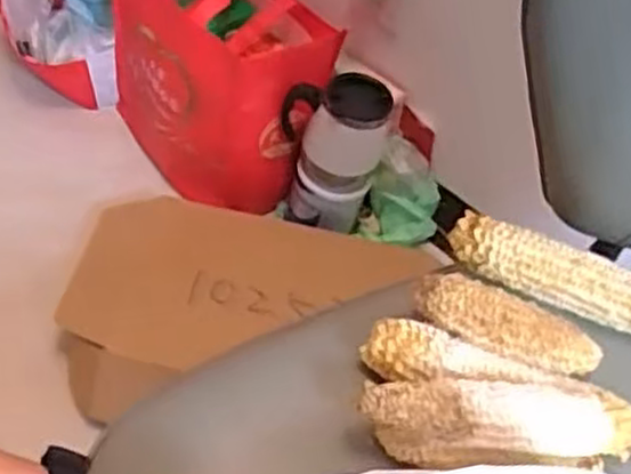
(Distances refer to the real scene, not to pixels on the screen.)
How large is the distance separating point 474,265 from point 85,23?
2.979 ft

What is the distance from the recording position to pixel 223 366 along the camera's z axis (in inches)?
21.25

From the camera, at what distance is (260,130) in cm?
109.0

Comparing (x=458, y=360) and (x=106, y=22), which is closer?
(x=458, y=360)

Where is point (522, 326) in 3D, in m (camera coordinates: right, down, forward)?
(0.120, 0.052, 0.509)

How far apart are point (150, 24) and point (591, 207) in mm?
683

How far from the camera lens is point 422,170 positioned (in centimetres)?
116.4

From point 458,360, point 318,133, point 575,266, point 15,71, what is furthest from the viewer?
point 15,71

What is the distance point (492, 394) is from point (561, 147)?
0.663ft

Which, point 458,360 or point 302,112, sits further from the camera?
point 302,112

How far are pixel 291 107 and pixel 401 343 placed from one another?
58.7 cm

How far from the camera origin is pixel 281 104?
1060 mm

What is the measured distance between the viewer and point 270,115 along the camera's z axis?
1075 mm

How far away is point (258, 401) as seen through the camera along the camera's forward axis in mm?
503

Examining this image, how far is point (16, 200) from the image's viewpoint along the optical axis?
3.898ft

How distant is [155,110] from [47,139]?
0.237m

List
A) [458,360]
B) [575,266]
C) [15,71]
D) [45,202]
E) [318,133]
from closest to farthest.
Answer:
[458,360], [575,266], [318,133], [45,202], [15,71]

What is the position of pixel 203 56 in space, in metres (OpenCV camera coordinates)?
(-0.144, -0.233, 1.064)

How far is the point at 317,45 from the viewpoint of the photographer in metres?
1.032

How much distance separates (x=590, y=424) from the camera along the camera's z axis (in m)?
0.483

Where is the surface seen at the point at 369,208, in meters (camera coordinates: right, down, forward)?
(0.073, -0.040, 1.173)

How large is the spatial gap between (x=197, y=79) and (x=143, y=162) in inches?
7.39

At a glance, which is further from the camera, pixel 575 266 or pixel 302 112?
pixel 302 112
